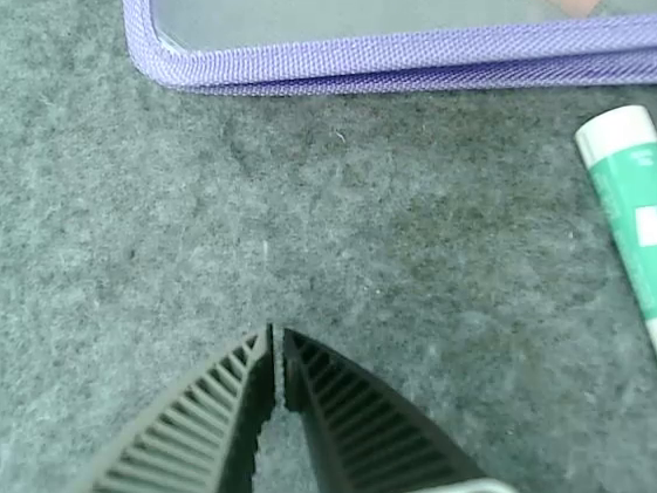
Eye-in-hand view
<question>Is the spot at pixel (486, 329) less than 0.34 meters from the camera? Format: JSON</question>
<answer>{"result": true}</answer>
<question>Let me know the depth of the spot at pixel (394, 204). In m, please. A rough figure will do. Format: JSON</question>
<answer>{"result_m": 0.17}</answer>
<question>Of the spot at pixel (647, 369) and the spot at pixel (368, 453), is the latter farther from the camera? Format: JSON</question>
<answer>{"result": false}</answer>
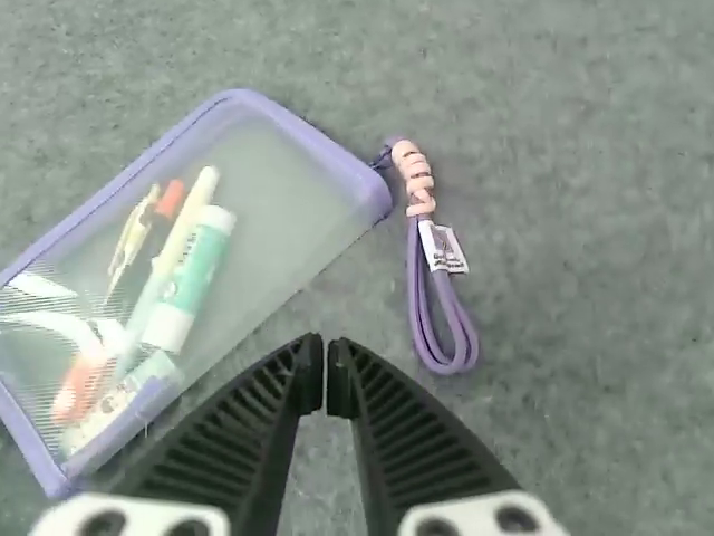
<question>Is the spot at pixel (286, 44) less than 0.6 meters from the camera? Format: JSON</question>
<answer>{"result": true}</answer>
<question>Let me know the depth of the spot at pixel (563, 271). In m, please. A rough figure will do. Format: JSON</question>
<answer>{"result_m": 0.27}</answer>
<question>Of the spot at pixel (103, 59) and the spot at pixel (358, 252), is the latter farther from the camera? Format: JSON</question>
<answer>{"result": false}</answer>
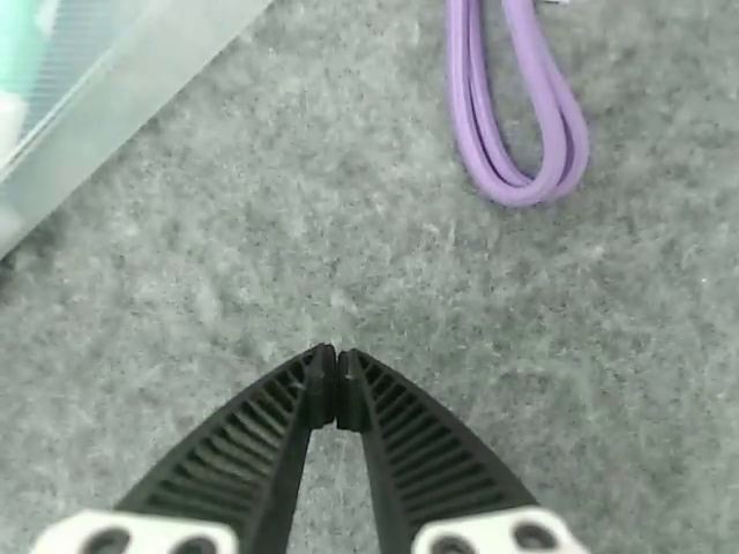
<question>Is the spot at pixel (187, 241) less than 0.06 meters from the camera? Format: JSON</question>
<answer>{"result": false}</answer>
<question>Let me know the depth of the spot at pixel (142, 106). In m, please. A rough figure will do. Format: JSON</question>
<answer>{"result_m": 0.14}</answer>
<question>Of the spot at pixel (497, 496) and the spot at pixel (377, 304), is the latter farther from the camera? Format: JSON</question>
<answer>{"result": true}</answer>
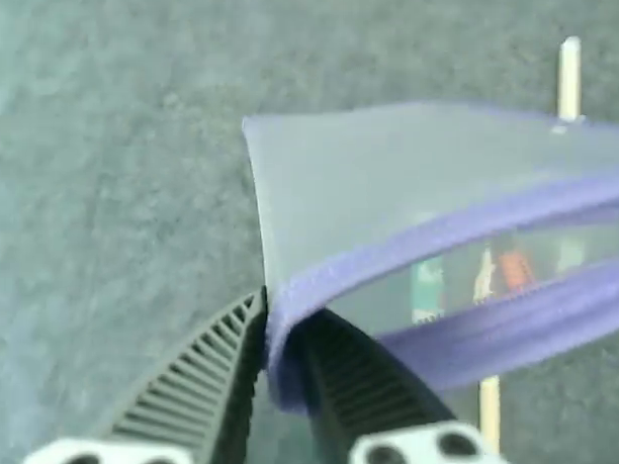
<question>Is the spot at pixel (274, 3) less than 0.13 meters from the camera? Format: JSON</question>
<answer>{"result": false}</answer>
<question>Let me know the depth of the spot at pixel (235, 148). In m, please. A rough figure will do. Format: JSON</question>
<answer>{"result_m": 0.29}</answer>
